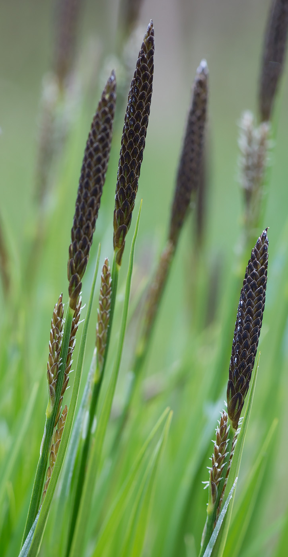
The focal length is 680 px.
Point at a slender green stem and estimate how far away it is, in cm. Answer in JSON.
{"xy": [49, 429], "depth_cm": 9.0}
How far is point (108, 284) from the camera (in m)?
0.10
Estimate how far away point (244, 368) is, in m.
0.09
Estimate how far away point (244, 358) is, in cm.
8.7
